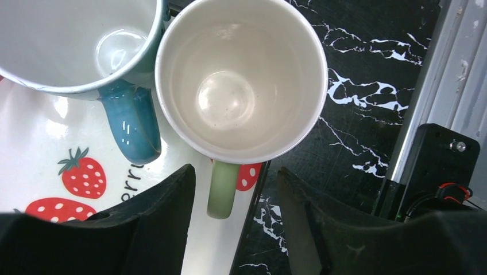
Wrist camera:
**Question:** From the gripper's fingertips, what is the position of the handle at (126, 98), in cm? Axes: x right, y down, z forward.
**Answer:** (-5.3, -3.8, -2.8)

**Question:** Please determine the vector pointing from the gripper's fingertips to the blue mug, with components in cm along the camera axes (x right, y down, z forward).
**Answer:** (-11.4, -8.5, 3.0)

